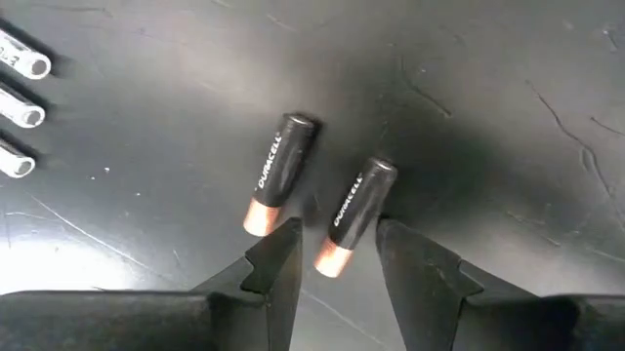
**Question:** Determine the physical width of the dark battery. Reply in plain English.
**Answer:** Approximately 1.1 cm.

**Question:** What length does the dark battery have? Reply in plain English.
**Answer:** I'd say 4.6 cm.

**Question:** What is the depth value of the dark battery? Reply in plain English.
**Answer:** Approximately 10.6 cm.

